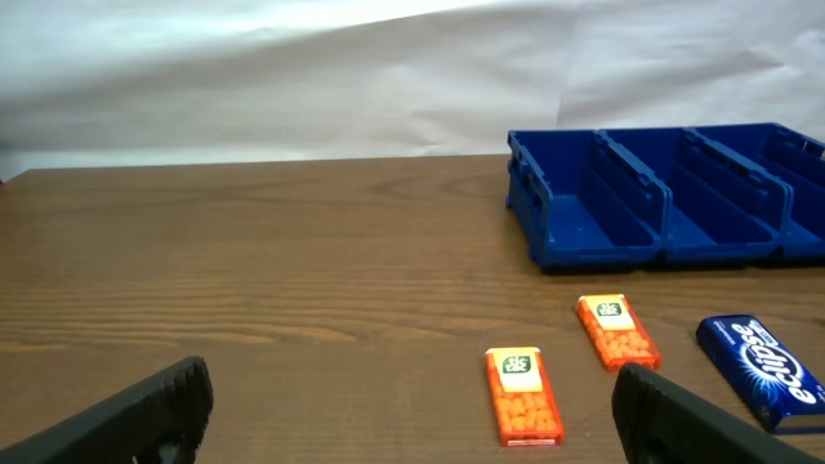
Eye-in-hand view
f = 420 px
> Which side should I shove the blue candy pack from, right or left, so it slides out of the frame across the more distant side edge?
right
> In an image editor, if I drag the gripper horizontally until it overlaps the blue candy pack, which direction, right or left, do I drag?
right
